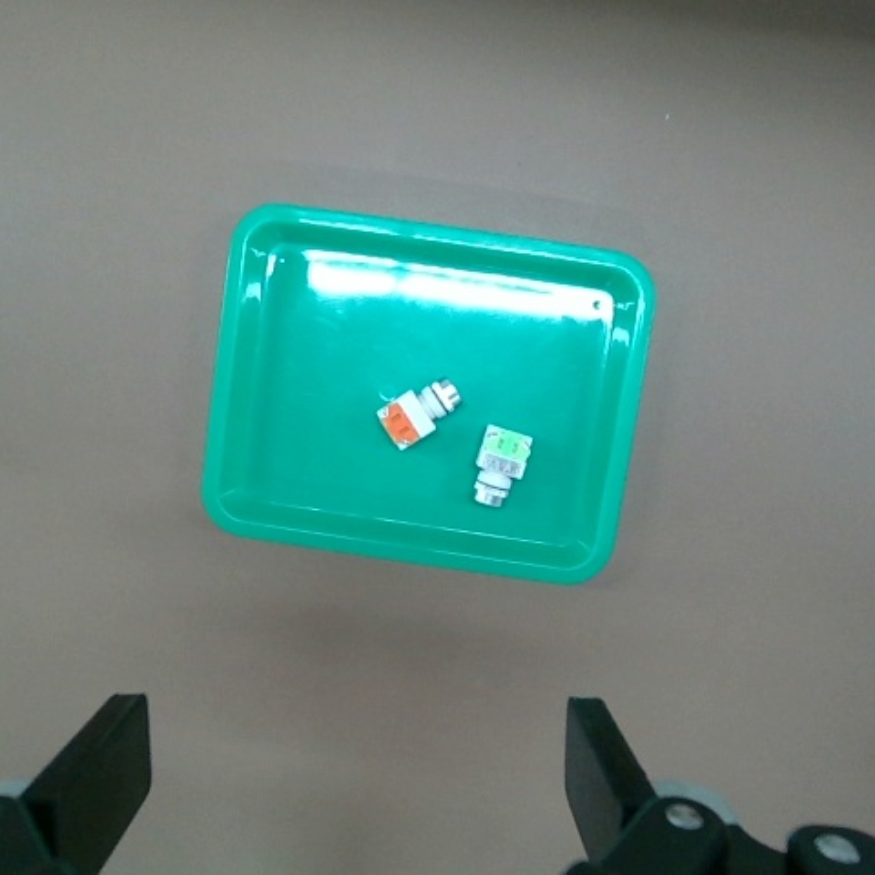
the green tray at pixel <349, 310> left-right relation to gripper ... left
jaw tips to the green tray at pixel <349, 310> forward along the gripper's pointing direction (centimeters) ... 42.6
